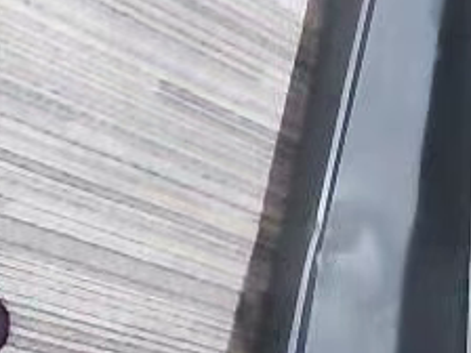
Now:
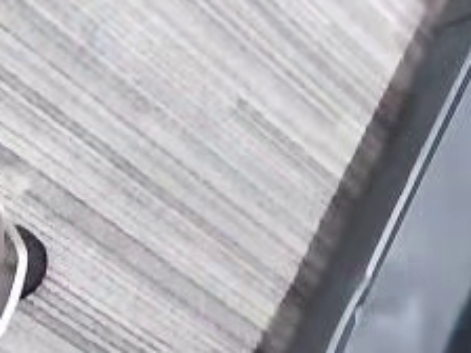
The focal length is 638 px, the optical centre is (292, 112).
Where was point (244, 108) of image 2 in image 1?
[168, 88]
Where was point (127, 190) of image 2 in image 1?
[72, 200]
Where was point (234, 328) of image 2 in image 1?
[211, 297]
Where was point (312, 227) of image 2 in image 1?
[262, 184]
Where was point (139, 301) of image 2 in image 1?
[114, 300]
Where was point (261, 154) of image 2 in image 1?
[196, 129]
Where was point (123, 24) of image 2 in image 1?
[22, 39]
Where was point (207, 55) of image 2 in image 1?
[116, 48]
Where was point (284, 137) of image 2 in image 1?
[214, 107]
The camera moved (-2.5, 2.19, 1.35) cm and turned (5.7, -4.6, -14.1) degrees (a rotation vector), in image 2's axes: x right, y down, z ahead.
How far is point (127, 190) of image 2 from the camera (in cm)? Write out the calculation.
Match in image 1: (72, 200)
Lens distortion: small
Without the rotation = (72, 200) rotated by (-5.7, 4.6, 14.1) degrees = (103, 212)
Disparity in x = 103 - 127 = -24 px
Pixels from centre = 103 - 292 = -189 px
Depth = (focal length · move right - pixels from centre · move ahead) / disparity = (638 · (-2.5) - (-189) · 1.35) / (-24) = (-1595 - (-255.15)) / (-24) = -1339.85 / (-24) = 55.8 cm
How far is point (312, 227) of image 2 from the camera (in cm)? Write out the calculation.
Match in image 1: (262, 184)
Lens distortion: small
Without the rotation = (262, 184) rotated by (-5.7, 4.6, 14.1) degrees = (288, 245)
Disparity in x = 288 - 312 = -24 px
Pixels from centre = 288 - 292 = -4 px
Depth = (focal length · move right - pixels from centre · move ahead) / disparity = (638 · (-2.5) - (-4) · 1.35) / (-24) = (-1595 - (-5.4)) / (-24) = -1589.6 / (-24) = 66.2 cm
